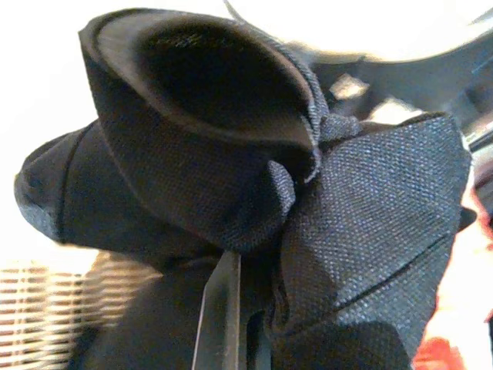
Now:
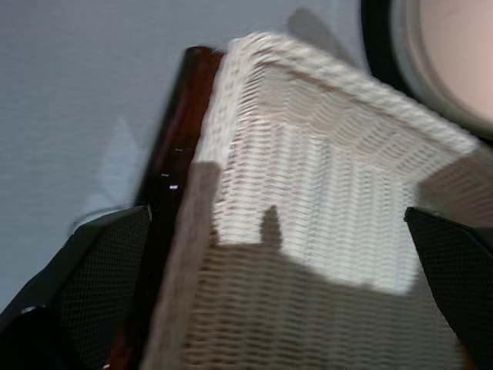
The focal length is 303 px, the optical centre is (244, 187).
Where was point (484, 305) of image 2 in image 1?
on the gripper
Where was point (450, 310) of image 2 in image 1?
on the gripper
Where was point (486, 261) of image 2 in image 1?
on the gripper
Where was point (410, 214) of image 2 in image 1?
on the gripper
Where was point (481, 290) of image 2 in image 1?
on the gripper
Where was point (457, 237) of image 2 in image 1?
on the gripper
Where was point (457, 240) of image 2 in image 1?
on the gripper
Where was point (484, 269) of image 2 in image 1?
on the gripper
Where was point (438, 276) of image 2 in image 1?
on the gripper
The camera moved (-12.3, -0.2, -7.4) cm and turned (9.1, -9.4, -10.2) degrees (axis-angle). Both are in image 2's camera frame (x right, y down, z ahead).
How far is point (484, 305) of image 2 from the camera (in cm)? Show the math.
In image 1: it moves with the camera, so can't triangulate
Depth ~ 7.6 cm
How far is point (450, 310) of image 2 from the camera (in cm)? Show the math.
In image 1: it moves with the camera, so can't triangulate
Depth ~ 8.8 cm
